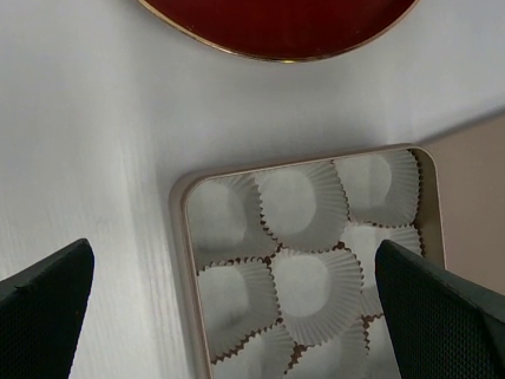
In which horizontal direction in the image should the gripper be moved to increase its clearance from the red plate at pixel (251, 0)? left
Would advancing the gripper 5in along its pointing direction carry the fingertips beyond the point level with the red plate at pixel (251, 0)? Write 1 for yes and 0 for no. 0
